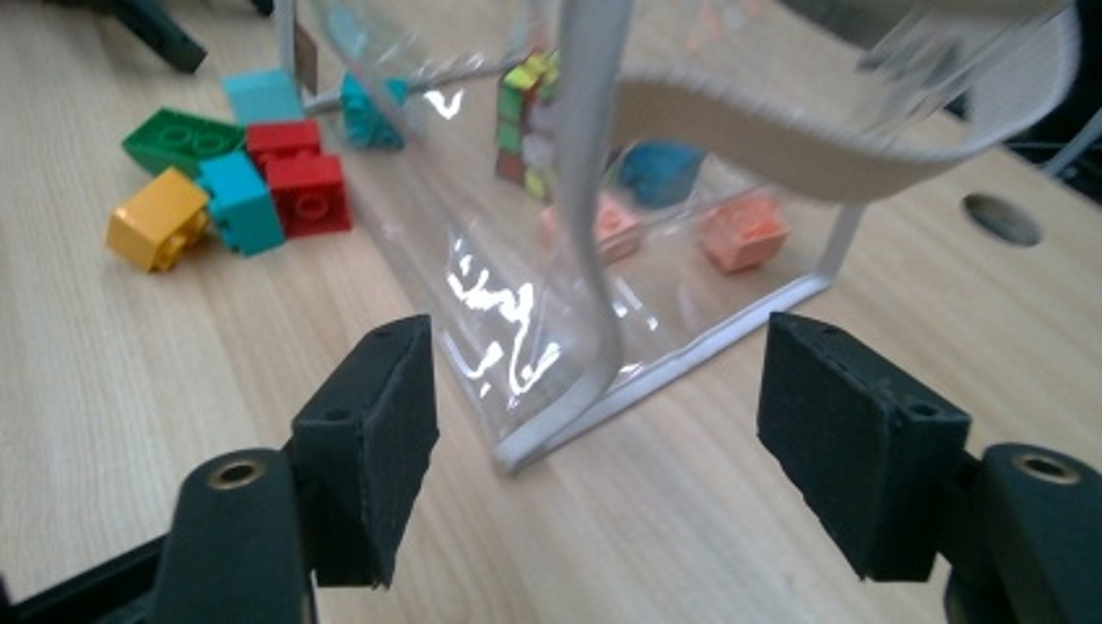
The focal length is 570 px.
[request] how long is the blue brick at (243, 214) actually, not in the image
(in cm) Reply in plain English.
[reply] Measured end to end, the blue brick at (243, 214) is approximately 4 centimeters.
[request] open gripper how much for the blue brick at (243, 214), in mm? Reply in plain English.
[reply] The estimated width of the blue brick at (243, 214) is 25 millimeters.
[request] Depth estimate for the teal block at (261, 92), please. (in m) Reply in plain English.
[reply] The estimated depth of the teal block at (261, 92) from the camera is 0.28 meters.
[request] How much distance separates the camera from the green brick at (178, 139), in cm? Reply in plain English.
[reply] The z-distance from the camera to the green brick at (178, 139) is 27 centimeters.
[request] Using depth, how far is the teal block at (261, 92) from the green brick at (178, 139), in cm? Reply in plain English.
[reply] As the crow flies, the teal block at (261, 92) to the green brick at (178, 139) is 4 centimeters.
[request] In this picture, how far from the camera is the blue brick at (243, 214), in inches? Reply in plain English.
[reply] The blue brick at (243, 214) sits 9 inches from the camera.
